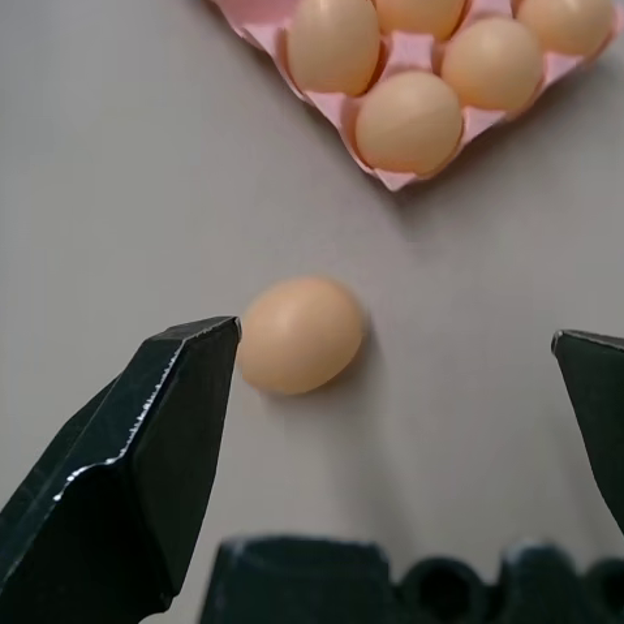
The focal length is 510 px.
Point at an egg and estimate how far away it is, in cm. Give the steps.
Pixel: (334, 38)
Edge pixels: (287, 46), (379, 46)
Size in the image = 379 - 287 = 92 px
Physical size ≈ 3.6 cm
Depth = focal length * physical size / size in the image = 510 * 3.6 / 92 = 20.0 cm
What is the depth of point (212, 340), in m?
0.084
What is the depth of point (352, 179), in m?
0.230
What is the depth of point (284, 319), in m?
0.165
